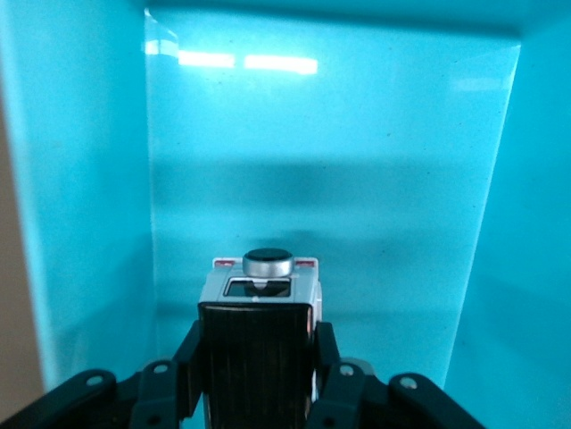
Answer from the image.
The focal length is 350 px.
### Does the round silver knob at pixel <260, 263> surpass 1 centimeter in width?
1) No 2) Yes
2

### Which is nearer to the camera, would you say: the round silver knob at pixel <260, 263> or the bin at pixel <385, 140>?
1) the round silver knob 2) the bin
1

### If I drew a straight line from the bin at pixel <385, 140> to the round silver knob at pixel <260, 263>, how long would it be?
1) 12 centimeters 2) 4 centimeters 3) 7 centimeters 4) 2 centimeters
1

